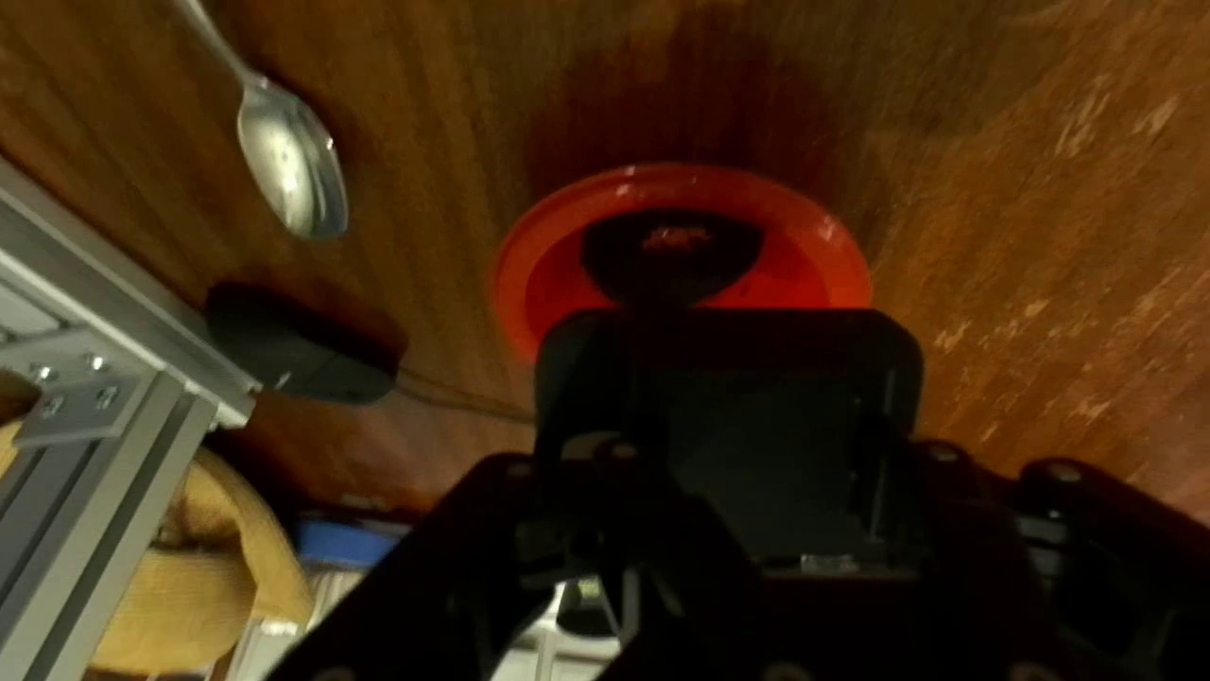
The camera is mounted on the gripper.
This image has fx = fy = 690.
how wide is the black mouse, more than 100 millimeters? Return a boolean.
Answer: False
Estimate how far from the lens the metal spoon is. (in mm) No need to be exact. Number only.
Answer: 272
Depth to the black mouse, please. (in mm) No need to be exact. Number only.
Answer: 373
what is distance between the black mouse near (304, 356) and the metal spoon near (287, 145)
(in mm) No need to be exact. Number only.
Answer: 137
